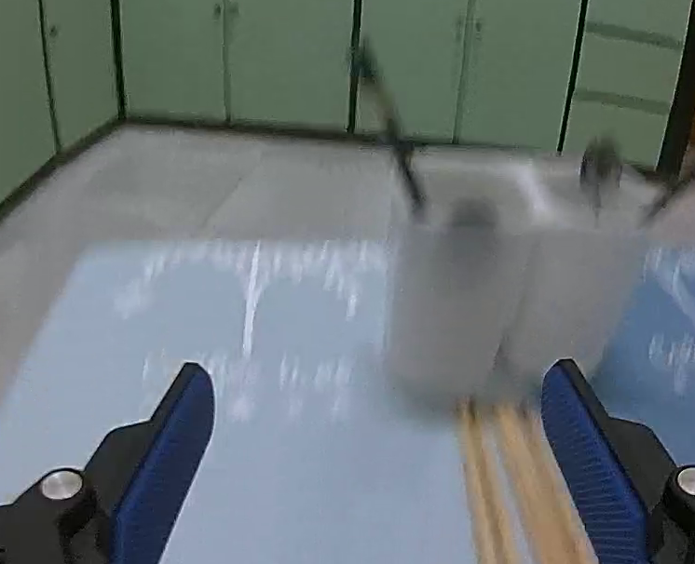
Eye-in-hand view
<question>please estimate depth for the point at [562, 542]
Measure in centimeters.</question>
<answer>25.0 centimeters, roughly.</answer>
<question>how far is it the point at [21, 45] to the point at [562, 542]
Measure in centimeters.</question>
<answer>Straight line: 179.3 centimeters.</answer>
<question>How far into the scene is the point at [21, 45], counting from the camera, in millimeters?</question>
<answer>1410 millimeters, roughly.</answer>
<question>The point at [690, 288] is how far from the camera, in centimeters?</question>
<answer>It's roughly 43.2 centimeters from the lens.</answer>
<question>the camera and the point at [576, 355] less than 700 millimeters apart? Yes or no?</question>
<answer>Yes.</answer>
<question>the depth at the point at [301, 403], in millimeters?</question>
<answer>About 332 millimeters.</answer>
